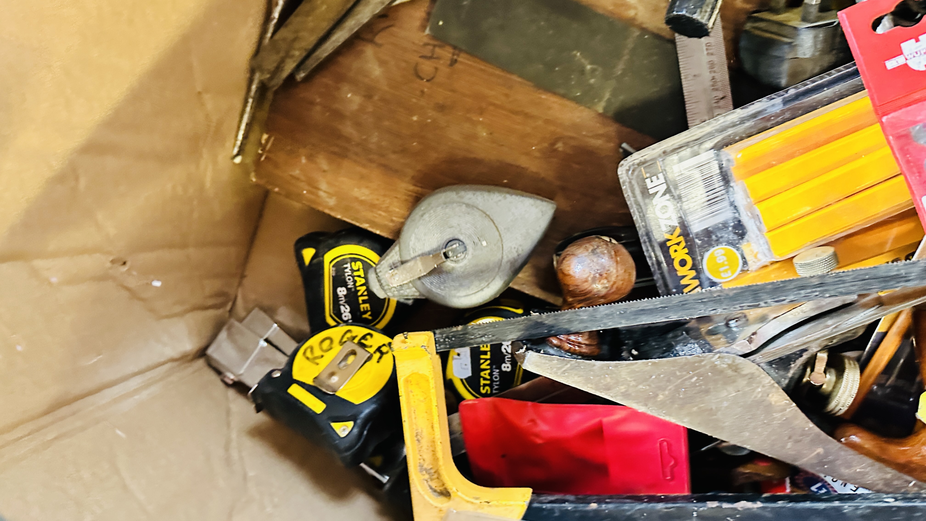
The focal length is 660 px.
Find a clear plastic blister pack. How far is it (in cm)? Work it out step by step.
Position in the image: (771, 190)
Endpoints: (635, 221), (893, 162)
Apparent span = sqrt((893 - 635)^2 + (221 - 162)^2) = 265 px
Physical span ≈ 13.6 cm
Depth = focal length * physical span / apparent span = 660 * 13.6 / 265 = 33.9 cm
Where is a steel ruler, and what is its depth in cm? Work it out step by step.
Position in the image: (704, 75)
Endpoints: (706, 120), (717, 17)
Apparent span = sqrt((717 - 706)^2 + (120 - 17)^2) = 104 px
Physical span ≈ 5.7 cm
Depth = focal length * physical span / apparent span = 660 * 5.7 / 104 = 36.2 cm
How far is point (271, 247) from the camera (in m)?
0.46
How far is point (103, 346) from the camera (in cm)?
31.5
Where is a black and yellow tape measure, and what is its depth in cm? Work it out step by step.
Position in the image: (343, 396)
Endpoints: (258, 383), (397, 398)
Apparent span = sqrt((397 - 258)^2 + (398 - 383)^2) = 140 px
Physical span ≈ 7.9 cm
Depth = focal length * physical span / apparent span = 660 * 7.9 / 140 = 37.2 cm
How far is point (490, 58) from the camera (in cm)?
37.6
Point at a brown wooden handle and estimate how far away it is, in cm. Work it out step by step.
Position in the image: (881, 359)
Endpoints: (845, 418), (910, 310)
Apparent span = sqrt((910 - 845)^2 + (418 - 310)^2) = 126 px
Physical span ≈ 6.4 cm
Depth = focal length * physical span / apparent span = 660 * 6.4 / 126 = 33.5 cm
